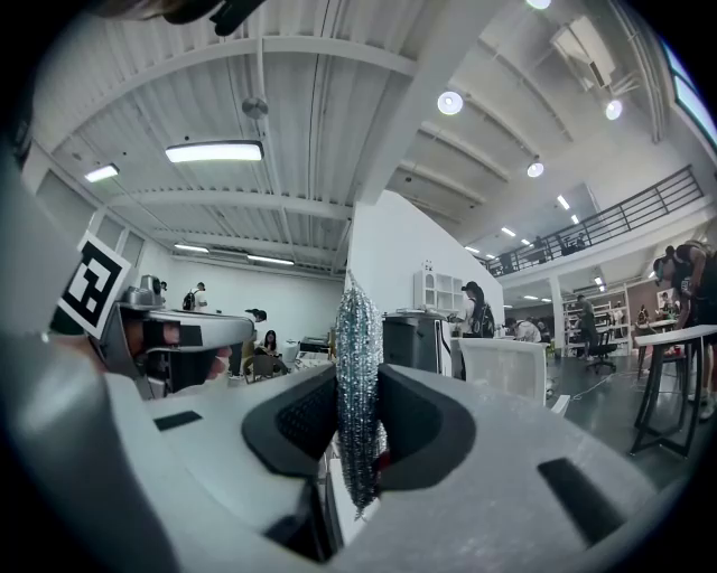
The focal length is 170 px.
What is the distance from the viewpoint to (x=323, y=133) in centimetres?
132.4

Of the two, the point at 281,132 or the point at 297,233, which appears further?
the point at 297,233

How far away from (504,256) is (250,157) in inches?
290.60

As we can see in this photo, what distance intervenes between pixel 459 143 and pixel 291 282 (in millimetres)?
6096

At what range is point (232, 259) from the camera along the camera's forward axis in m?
4.073

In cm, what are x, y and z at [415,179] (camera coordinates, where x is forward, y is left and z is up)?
(480.1, -172.2, 322.8)

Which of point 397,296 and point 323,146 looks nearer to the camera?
point 323,146

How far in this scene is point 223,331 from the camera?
120 mm

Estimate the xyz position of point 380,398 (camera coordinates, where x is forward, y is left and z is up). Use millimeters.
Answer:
(92, -12, -75)

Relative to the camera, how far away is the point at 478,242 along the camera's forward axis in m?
5.906

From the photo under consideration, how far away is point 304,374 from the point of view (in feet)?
0.270

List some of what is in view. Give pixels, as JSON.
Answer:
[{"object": "ceiling strip lamp", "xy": [214, 151]}]

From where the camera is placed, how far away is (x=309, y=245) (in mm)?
3931

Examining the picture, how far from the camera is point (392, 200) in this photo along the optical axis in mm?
3243

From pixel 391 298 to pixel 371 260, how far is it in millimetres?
1115

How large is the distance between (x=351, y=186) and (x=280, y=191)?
0.970 meters

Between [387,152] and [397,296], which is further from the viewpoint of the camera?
[397,296]

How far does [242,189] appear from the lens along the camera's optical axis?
208.0 centimetres
